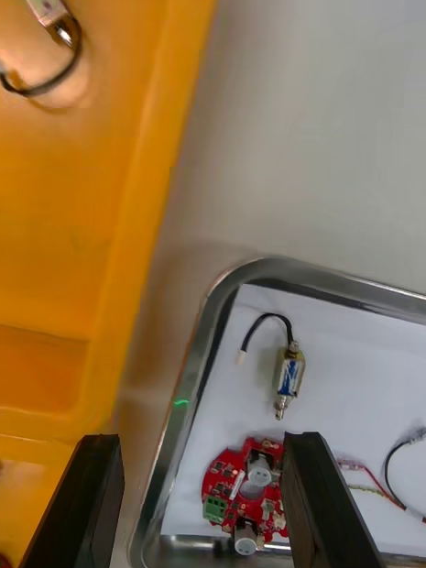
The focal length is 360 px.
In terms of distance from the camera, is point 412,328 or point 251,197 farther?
point 412,328

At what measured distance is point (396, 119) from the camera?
0.213 m

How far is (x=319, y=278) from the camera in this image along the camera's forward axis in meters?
0.207

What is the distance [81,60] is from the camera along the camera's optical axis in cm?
17.9

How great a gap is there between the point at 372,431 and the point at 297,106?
0.240 m

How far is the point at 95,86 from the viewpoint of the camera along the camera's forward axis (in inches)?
7.23

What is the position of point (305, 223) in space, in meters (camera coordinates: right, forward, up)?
(0.058, 0.225, 0.037)

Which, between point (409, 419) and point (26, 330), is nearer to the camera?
point (26, 330)

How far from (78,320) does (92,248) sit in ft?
0.154

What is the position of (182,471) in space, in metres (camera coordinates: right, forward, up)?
(-0.022, 0.269, -0.139)

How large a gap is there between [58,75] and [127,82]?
0.040 m

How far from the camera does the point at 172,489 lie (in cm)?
27.3

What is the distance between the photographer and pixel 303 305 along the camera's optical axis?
23.9 cm

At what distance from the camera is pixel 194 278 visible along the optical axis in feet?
0.742

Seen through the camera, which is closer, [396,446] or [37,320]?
[37,320]

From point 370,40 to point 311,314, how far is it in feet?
0.538

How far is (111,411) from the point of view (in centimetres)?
17.1
